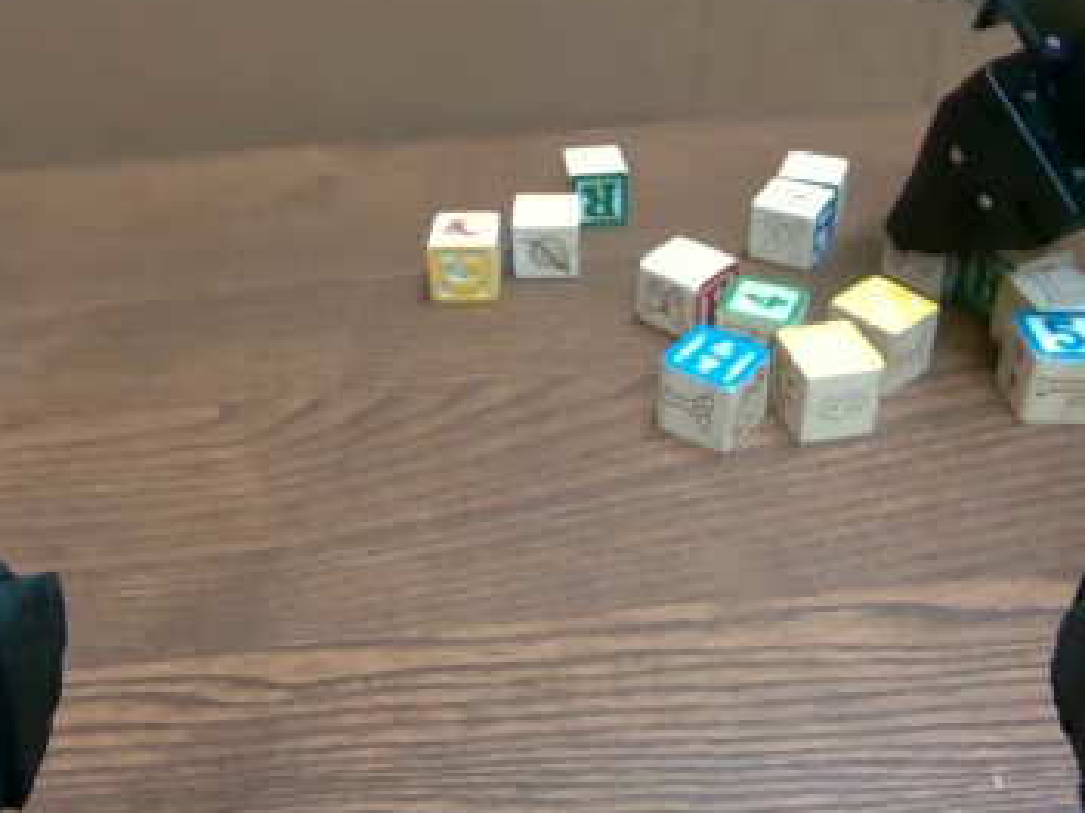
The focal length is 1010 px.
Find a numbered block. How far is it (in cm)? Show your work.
Location: (1061, 353)
Opposite edges: (1060, 313), (1060, 421)
Span in the image = 421 - 313 = 108 px
Real span ≈ 4.0 cm
Depth = focal length · real span / span in the image = 1010 · 4.0 / 108 = 37.4 cm
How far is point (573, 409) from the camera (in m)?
0.389
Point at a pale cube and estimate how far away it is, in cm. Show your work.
Location: (684, 267)
Opposite edges: (662, 325), (699, 244)
Span in the image = √((699 - 662)² + (325 - 244)²) = 89 px
Real span ≈ 3.8 cm
Depth = focal length · real span / span in the image = 1010 · 3.8 / 89 = 43.1 cm
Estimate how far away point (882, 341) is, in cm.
37.6
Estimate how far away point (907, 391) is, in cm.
39.0
